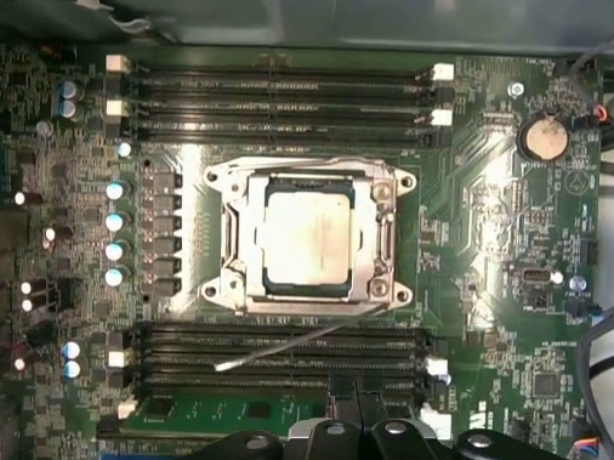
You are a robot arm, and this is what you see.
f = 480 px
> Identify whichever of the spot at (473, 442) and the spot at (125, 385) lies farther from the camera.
The spot at (125, 385).
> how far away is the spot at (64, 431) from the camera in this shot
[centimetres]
24.6 centimeters.
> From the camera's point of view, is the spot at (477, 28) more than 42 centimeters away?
No.
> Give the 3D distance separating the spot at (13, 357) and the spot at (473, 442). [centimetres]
21.8 centimeters.
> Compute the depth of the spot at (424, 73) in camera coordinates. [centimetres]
21.9 centimeters.
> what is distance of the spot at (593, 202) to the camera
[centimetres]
23.1 centimeters.
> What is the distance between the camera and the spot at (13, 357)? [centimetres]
23.5 centimeters.
